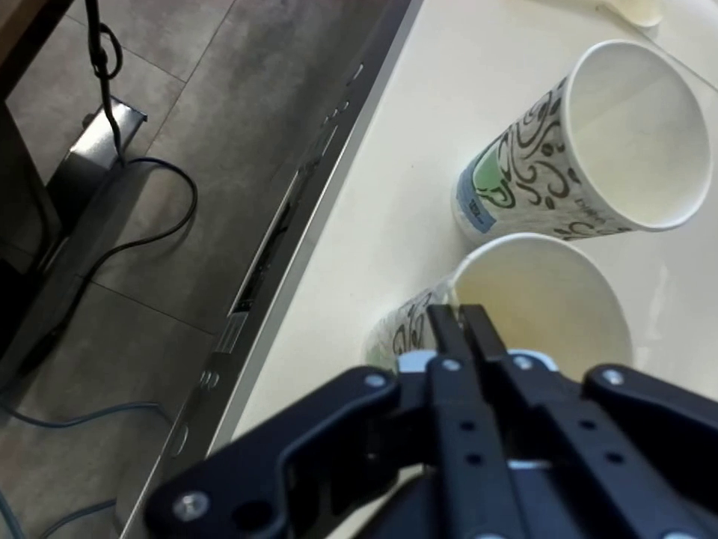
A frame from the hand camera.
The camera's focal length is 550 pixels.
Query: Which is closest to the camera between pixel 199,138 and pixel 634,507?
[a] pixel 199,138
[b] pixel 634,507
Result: b
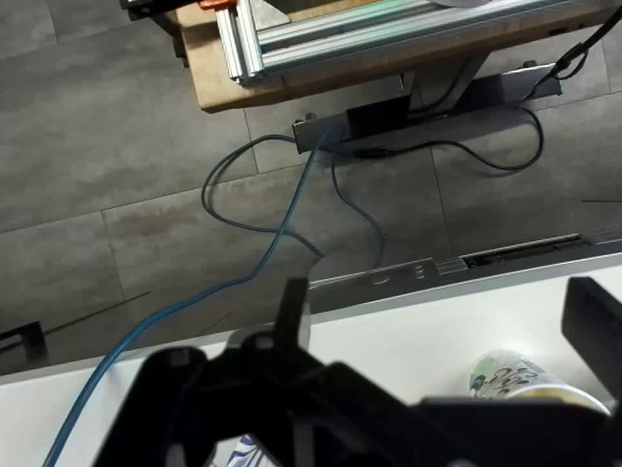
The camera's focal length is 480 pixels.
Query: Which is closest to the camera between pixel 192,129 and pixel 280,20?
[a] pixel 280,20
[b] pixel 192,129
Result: a
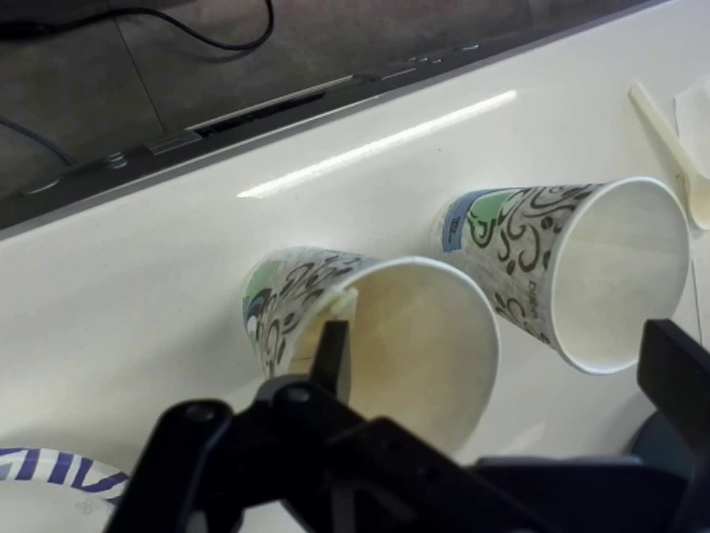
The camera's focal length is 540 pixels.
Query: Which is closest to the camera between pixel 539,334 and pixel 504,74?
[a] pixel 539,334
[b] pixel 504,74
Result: a
